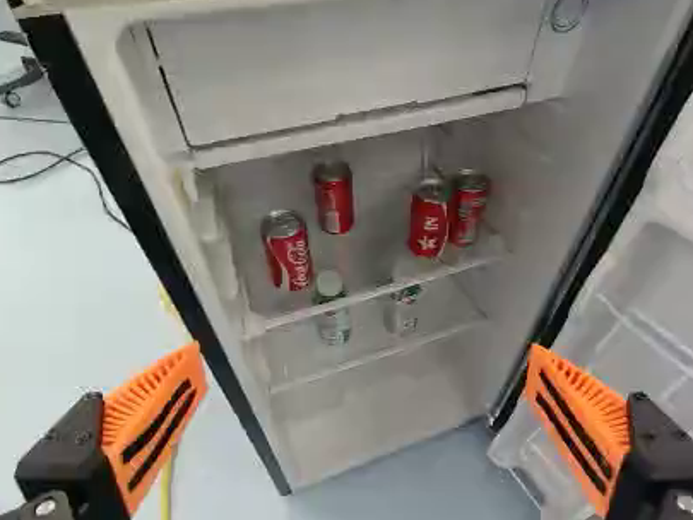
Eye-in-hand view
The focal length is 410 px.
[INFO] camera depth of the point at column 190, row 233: 30.7 cm.
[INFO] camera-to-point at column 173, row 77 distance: 30.1 cm.
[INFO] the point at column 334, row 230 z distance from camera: 63.5 cm.
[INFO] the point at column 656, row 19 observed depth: 32.1 cm.
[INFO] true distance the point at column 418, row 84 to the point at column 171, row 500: 78.4 cm.
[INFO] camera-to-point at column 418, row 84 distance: 37.2 cm.
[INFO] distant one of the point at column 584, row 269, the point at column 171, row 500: The point at column 171, row 500.
